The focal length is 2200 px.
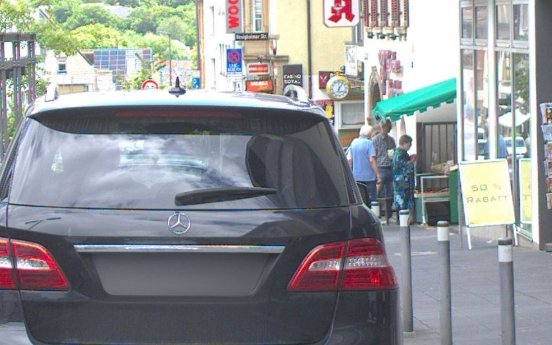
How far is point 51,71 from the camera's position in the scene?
122ft

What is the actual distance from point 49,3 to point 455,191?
9.01 m

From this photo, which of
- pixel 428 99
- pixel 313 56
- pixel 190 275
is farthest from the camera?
pixel 313 56

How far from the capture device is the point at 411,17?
4355 centimetres

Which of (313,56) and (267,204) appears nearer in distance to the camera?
(267,204)

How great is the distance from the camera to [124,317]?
28.1ft

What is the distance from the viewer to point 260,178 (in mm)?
9564

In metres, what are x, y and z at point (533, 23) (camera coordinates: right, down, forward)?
(3.31, -1.90, 28.45)

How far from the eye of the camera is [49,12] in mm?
39498

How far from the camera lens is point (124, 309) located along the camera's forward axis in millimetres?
8608

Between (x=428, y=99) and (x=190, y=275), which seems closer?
(x=190, y=275)

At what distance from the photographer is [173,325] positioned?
8604 mm

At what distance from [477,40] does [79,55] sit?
388 inches

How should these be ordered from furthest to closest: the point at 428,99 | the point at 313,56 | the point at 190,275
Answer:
1. the point at 313,56
2. the point at 428,99
3. the point at 190,275

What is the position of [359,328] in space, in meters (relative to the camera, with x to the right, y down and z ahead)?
(0.33, 0.61, 8.66)

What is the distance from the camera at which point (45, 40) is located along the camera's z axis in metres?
36.7

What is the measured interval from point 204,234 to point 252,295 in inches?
12.5

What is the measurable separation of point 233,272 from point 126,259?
1.39 ft

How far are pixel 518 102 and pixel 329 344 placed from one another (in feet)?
70.7

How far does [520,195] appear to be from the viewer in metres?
28.6

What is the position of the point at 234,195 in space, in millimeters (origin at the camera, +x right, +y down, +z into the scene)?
(-161, 91, 8642)

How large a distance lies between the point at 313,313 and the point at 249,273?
0.30 m
